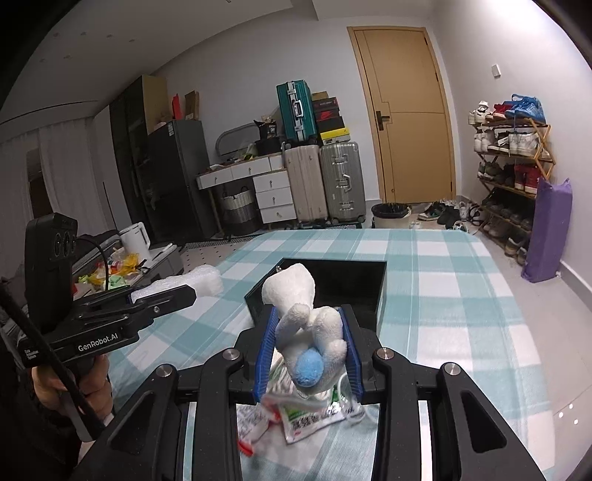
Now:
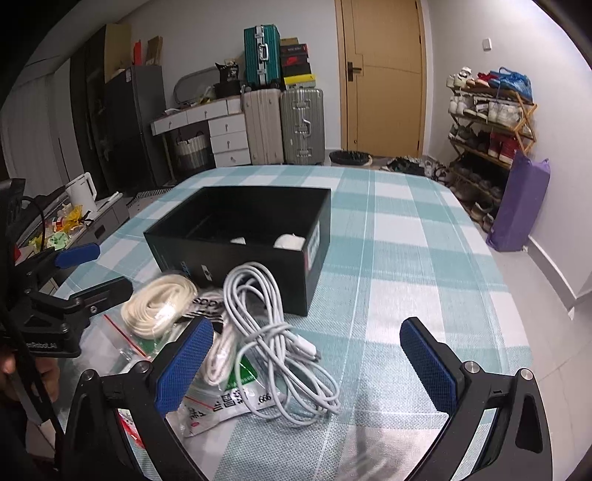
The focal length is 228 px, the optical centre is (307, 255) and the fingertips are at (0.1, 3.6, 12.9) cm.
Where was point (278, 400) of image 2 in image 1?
[361, 409]
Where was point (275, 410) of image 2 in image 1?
[360, 415]
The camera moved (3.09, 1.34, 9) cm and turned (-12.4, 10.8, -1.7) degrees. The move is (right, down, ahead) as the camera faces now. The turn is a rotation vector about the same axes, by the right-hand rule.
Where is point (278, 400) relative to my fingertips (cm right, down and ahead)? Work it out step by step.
In image 1: (361, 409)
Lens distortion: too large to triangulate
Depth by eye ≈ 11.0 cm
Right of the camera ≈ -1.7 cm
Down from the camera ≈ 8.2 cm
From the fingertips = (right, down, depth) - fingertips = (-1.7, 8.2, 11.0) - (0.1, 3.6, 12.9) = (-1.8, 4.6, -1.9) cm
Would the fingertips close on that exact spot? no
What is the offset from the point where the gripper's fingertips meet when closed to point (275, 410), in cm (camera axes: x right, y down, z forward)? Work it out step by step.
In image 1: (360, 415)
Lens distortion: too large to triangulate
Depth by eye ≈ 13.5 cm
Right of the camera ≈ -2.3 cm
Down from the camera ≈ 11.1 cm
From the fingertips = (right, down, depth) - fingertips = (-2.3, 11.1, 13.5) - (0.1, 3.6, 12.9) = (-2.4, 7.5, 0.6) cm
Would the fingertips close on that exact spot? no
